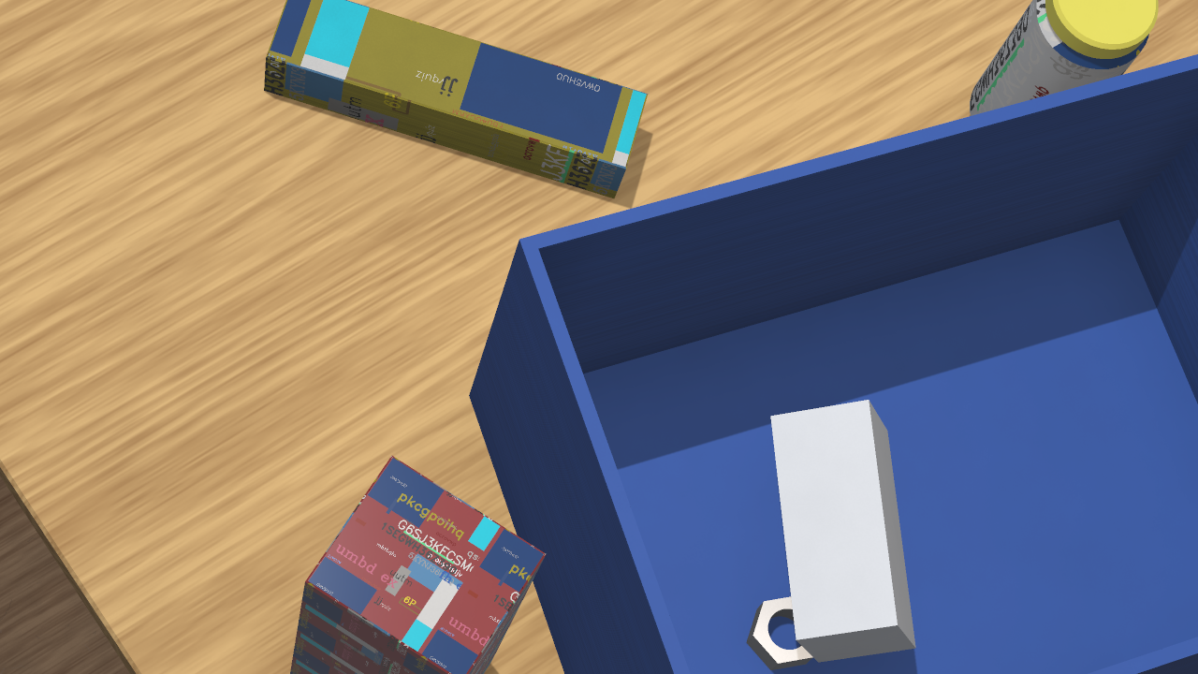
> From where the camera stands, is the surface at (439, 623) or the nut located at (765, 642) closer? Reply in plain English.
Between the surface at (439, 623) and the nut located at (765, 642), the one that comes first in depth is the surface at (439, 623).
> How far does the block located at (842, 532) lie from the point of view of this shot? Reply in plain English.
The camera sees the block located at (842, 532) at a depth of 1.23 meters.
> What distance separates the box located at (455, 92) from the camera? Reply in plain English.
The estimated depth of the box located at (455, 92) from the camera is 1.32 meters.
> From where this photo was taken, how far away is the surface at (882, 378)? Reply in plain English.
The camera depth at the surface at (882, 378) is 1.34 meters.
